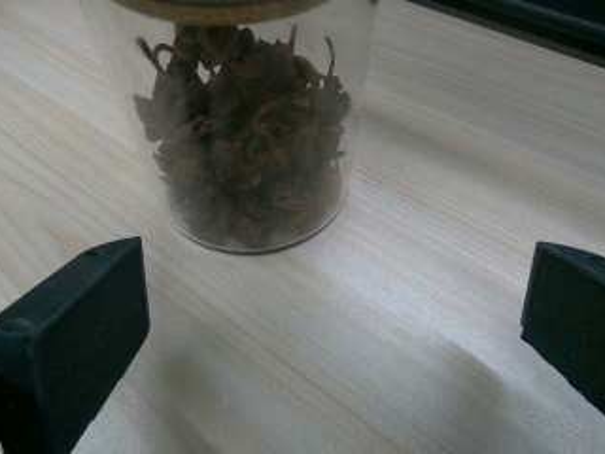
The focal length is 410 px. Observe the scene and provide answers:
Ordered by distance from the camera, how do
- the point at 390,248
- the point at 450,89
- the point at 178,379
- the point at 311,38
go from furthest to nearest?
1. the point at 450,89
2. the point at 390,248
3. the point at 178,379
4. the point at 311,38

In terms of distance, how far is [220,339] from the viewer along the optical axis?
109 mm

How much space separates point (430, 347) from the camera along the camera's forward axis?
0.359ft

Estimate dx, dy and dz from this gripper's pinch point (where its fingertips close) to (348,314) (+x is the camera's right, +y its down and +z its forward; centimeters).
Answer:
(0.5, 1.6, 0.2)

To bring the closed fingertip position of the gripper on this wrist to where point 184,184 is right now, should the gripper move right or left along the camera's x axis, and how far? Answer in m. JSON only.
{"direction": "left", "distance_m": 0.039}

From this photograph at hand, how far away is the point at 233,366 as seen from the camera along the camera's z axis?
0.10 m

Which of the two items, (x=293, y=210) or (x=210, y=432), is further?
(x=293, y=210)

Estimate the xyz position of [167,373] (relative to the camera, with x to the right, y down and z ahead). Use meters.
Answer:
(-0.034, 0.037, 0.103)

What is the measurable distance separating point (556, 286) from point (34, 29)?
0.24 m

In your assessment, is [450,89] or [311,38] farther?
[450,89]

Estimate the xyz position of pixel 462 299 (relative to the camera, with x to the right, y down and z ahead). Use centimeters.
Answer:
(4.6, 2.1, 11.8)

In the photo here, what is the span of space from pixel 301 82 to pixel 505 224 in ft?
0.28

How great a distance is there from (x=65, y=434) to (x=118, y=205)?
8.7 centimetres

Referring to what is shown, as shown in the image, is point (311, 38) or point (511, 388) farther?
point (511, 388)

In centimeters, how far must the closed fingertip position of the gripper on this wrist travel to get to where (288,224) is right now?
1.6

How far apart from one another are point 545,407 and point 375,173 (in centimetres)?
8.5

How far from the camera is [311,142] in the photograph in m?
0.10

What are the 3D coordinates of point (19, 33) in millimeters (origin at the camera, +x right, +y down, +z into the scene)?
(-138, -95, 197)

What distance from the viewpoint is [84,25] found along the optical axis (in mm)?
202

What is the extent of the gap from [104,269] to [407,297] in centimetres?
8.1

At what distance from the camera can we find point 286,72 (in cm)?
8.4

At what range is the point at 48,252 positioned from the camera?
124mm

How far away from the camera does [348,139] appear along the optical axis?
0.11m

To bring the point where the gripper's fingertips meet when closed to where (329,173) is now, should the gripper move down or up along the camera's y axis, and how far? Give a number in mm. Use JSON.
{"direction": "up", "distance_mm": 24}

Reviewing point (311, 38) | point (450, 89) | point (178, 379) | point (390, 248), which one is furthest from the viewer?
point (450, 89)

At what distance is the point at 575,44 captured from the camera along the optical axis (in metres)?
0.20
